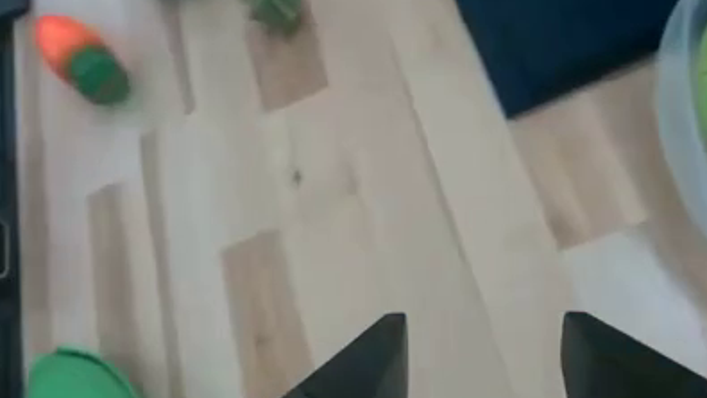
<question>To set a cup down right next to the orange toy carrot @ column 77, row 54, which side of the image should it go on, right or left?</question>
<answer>left</answer>
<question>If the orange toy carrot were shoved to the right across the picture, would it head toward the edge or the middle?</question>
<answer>the middle</answer>
